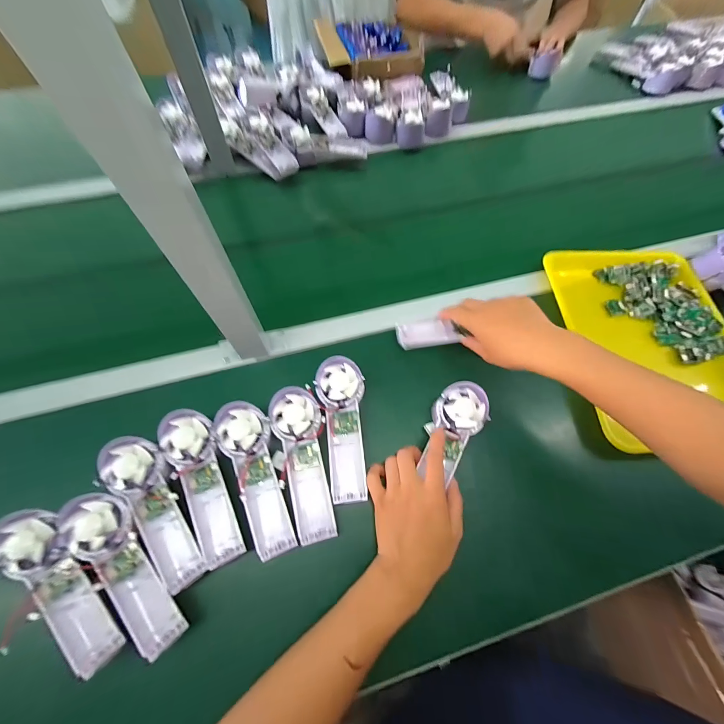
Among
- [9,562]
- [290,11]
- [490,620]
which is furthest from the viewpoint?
[290,11]

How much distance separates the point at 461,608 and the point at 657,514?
0.288m

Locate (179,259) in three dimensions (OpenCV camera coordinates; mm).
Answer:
(-166, -94, 288)

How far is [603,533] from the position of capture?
1.356 ft

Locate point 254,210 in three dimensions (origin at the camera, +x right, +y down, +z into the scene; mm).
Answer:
(-263, -369, 770)

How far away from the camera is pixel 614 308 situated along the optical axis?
1.692 feet

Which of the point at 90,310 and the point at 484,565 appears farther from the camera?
the point at 484,565

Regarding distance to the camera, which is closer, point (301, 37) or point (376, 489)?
point (376, 489)

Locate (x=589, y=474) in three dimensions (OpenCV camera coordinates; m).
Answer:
(0.312, 0.155, 0.433)

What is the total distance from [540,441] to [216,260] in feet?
1.643

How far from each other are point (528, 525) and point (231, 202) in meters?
0.849

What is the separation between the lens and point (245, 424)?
1.273 feet

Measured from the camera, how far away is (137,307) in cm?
39.7

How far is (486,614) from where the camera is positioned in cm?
45.2

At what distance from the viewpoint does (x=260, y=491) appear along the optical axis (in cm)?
37.9

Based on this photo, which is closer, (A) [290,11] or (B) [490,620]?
(B) [490,620]

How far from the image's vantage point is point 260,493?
37.8 centimetres

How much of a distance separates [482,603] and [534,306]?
1.404 feet

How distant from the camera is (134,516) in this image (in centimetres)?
34.6

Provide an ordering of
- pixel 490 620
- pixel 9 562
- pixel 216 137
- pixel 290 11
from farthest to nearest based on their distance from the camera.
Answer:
pixel 290 11 → pixel 216 137 → pixel 490 620 → pixel 9 562

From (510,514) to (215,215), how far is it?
817 mm

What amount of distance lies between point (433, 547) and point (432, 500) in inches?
1.78

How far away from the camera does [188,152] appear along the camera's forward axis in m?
0.613
